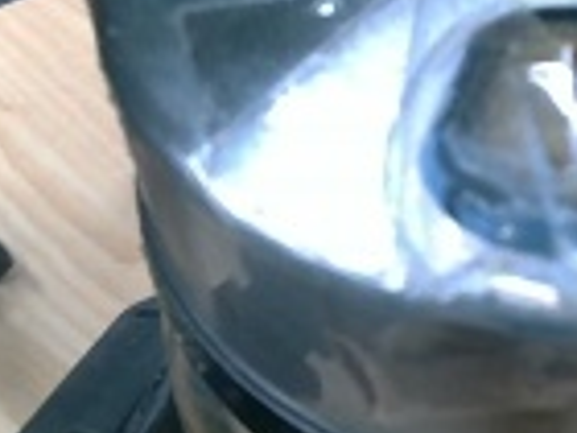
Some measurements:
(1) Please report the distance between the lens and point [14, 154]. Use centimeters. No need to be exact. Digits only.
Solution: 46
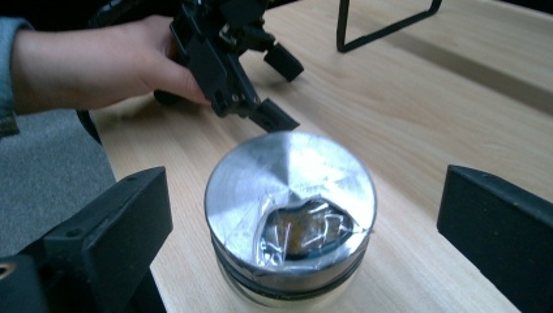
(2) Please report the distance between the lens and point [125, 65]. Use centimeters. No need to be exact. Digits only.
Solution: 23
